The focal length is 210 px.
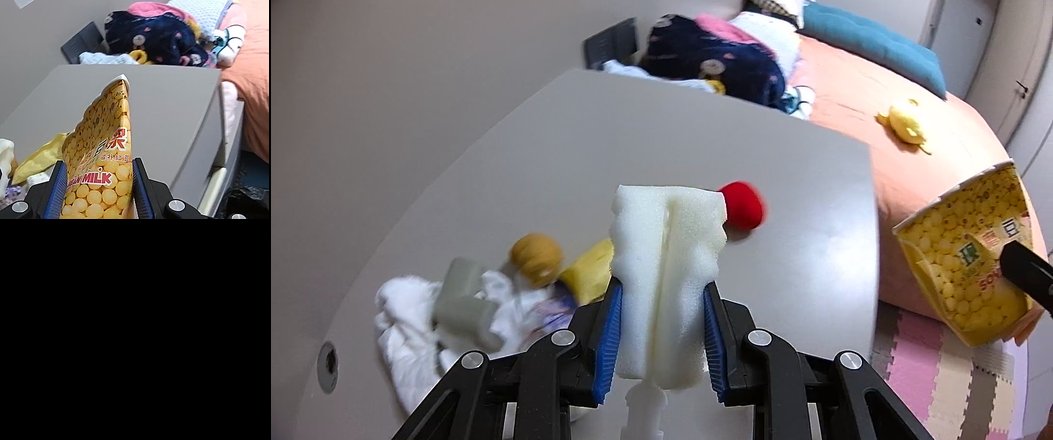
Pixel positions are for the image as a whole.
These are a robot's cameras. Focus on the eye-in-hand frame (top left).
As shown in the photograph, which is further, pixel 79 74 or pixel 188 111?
pixel 79 74

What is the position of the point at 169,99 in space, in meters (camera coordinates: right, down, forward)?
(0.059, -0.017, 0.349)

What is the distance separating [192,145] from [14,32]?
21.39 inches

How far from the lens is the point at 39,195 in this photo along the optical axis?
80mm

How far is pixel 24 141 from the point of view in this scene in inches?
16.21

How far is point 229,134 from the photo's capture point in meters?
0.62

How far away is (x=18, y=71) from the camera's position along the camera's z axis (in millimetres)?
542

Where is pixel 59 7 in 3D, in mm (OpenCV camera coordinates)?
(-233, -337, 608)

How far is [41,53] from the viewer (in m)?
0.59

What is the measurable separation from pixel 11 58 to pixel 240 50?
840mm

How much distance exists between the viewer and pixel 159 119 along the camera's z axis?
32.6 centimetres

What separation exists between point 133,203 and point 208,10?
0.92 meters

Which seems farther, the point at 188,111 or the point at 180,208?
the point at 188,111

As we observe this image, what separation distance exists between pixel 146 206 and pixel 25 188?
1.020 ft

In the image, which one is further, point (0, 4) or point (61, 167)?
point (0, 4)

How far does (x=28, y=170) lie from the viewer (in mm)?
316

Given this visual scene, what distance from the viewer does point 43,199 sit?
0.08 meters
